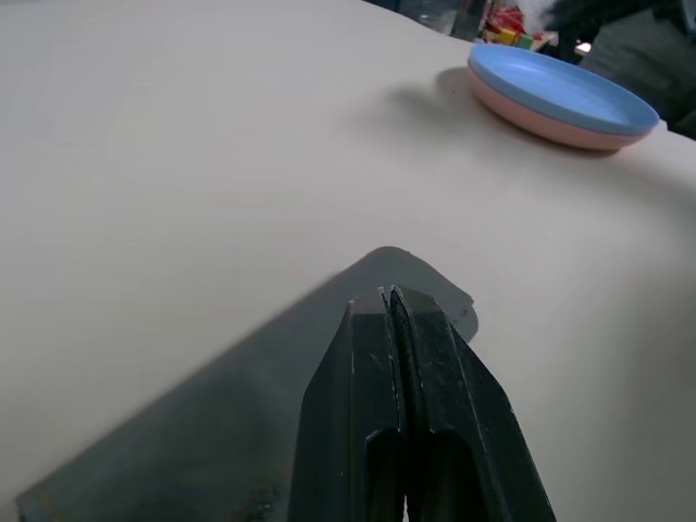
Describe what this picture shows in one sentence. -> A closed dark gripper is held over a dark flat piece on a white table, with stacked round dishes near the far edge.
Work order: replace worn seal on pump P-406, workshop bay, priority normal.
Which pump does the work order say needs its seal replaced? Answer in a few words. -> Pump P-406
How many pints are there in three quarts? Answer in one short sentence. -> There are six pints in three quarts.
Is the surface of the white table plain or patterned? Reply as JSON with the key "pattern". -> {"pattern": "plain"}
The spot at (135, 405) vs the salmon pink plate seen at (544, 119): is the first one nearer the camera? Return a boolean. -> True
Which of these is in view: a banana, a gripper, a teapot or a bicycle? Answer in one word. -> Gripper
